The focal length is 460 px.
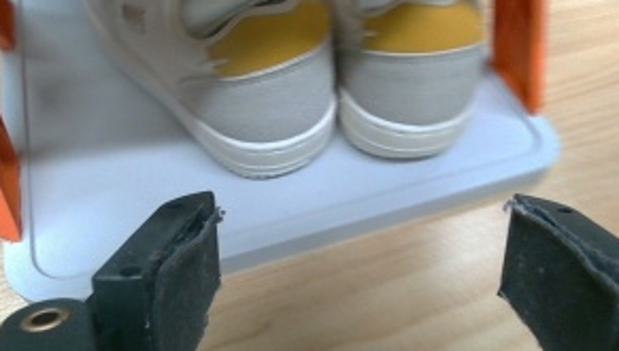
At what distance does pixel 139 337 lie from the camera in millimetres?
63

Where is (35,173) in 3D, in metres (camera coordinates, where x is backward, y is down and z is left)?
(-0.190, -0.001, 0.112)

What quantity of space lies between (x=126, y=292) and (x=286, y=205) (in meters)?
0.130

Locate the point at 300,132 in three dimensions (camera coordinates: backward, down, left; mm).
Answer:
(-184, -17, 3)

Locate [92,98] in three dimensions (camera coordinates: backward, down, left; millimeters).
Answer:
(-217, -35, 100)

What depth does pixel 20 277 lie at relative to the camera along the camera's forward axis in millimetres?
162

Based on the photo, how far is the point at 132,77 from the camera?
0.722 feet

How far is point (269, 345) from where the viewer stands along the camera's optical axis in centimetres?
16.4

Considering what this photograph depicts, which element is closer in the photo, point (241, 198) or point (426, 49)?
point (426, 49)

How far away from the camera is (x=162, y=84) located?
0.190m

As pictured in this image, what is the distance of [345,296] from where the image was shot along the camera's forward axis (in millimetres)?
178

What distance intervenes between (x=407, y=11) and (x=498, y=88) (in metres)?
0.097

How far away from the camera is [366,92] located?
185 mm

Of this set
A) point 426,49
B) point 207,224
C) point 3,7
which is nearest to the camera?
point 207,224

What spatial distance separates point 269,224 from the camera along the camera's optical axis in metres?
0.185

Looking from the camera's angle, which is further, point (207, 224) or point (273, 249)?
point (273, 249)

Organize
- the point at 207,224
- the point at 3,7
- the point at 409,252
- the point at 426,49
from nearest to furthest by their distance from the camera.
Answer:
the point at 207,224 < the point at 426,49 < the point at 409,252 < the point at 3,7

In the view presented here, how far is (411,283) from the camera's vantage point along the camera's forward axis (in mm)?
183

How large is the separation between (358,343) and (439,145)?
0.091 metres

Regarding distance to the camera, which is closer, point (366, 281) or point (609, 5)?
point (366, 281)

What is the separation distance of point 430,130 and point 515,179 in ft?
0.163

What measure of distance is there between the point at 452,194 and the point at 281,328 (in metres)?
0.092

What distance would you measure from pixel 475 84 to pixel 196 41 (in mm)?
110
